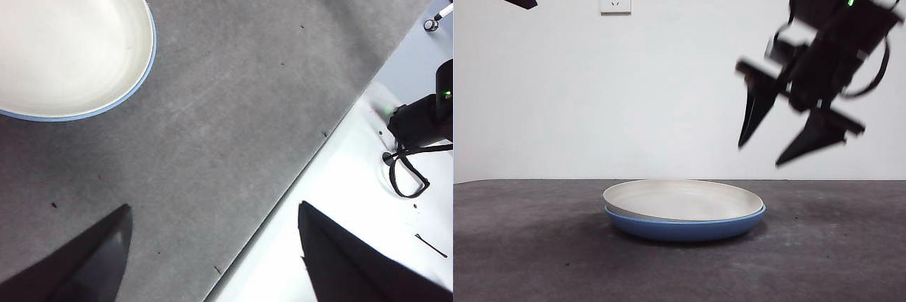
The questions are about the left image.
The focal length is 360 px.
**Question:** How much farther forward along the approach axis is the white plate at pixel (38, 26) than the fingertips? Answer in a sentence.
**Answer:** Along the gripper's pointing direction, the white plate at pixel (38, 26) lies ahead of the fingertips by 0.243 m.

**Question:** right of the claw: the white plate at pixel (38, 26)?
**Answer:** No.

